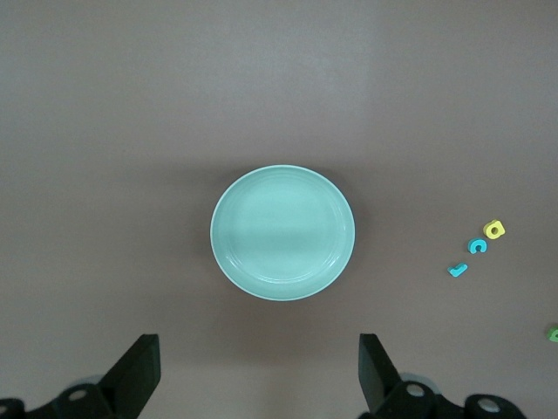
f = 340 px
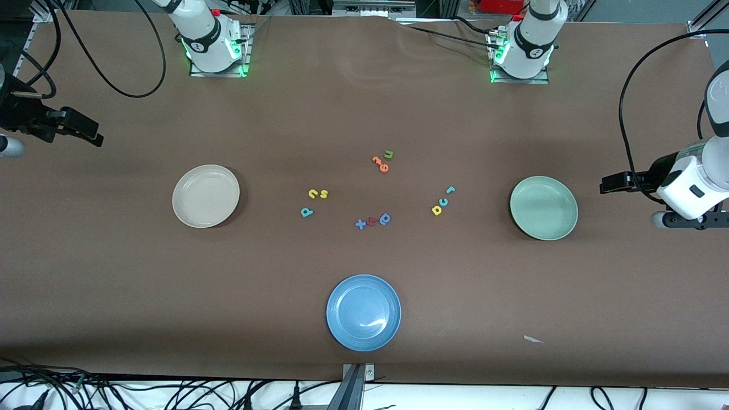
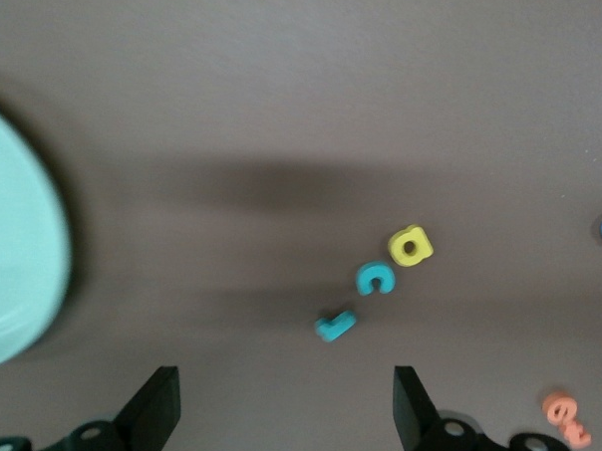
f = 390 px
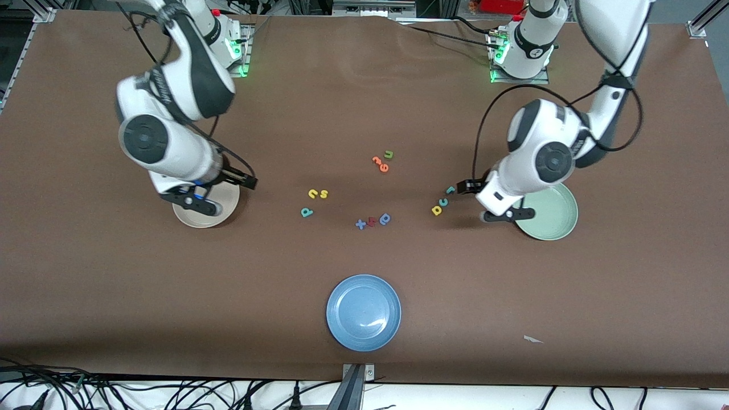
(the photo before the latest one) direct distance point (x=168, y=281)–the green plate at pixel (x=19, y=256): 0.092 meters
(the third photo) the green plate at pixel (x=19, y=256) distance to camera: 0.247 meters
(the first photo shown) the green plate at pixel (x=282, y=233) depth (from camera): 0.487 meters
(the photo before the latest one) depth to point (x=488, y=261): 0.270 meters
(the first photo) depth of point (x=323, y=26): 0.413 meters
